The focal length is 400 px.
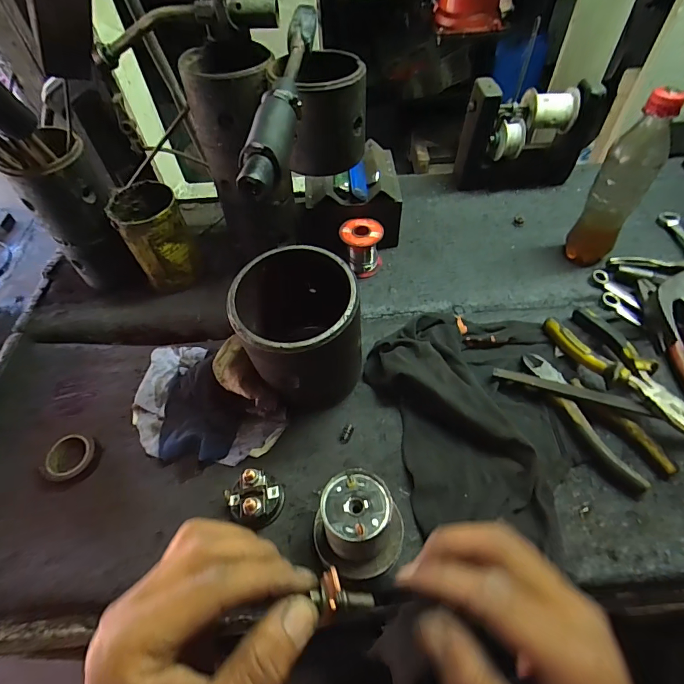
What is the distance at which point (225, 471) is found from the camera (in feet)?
1.265

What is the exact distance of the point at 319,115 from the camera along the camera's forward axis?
13.75 inches

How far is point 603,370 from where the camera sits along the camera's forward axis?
1.287 feet

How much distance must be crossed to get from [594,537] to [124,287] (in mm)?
574

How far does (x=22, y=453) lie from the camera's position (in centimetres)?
40.1

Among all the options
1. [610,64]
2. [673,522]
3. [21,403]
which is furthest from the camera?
[610,64]

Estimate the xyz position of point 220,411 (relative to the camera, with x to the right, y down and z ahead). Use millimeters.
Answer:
(-126, 72, 411)

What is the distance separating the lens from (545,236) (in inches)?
21.84

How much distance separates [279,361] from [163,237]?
222 mm

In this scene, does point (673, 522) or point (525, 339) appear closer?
point (673, 522)

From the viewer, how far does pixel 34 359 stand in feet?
1.497

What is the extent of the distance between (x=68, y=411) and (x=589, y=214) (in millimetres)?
640

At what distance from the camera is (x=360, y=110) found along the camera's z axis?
366mm

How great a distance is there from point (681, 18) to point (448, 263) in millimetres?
557

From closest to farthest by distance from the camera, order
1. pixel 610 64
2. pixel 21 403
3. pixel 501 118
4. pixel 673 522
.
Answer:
pixel 673 522
pixel 21 403
pixel 501 118
pixel 610 64

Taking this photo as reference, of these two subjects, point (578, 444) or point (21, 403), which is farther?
point (21, 403)

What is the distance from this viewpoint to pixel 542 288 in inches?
19.36

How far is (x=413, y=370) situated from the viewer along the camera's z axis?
0.396 metres

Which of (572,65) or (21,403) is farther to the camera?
(572,65)

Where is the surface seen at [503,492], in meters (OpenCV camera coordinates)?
(0.146, 0.136, 0.359)

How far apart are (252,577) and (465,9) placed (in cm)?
86.8

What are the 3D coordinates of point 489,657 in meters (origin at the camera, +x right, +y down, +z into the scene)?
(0.067, 0.144, 0.181)

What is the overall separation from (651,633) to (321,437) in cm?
148.9
